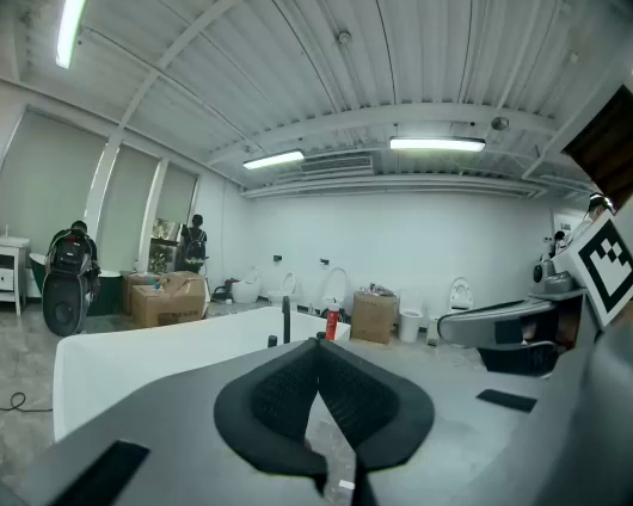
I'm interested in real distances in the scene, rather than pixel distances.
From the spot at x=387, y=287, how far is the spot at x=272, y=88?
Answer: Somewhere around 406.8 centimeters.
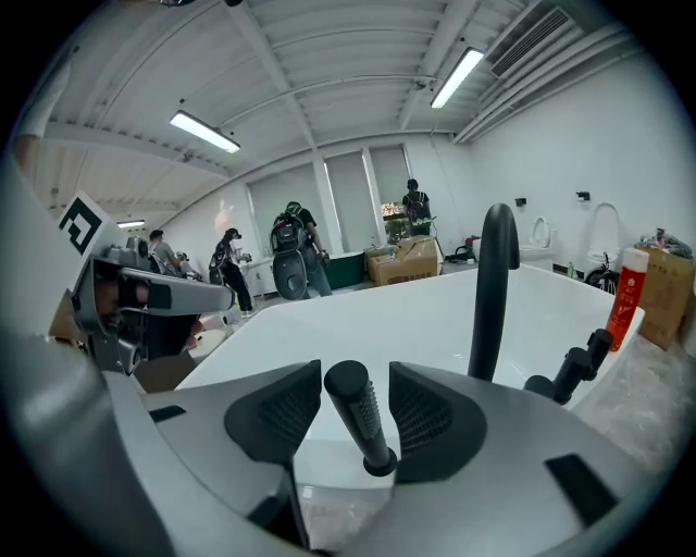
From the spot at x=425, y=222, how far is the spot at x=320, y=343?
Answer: Somewhere around 292.7 centimeters.
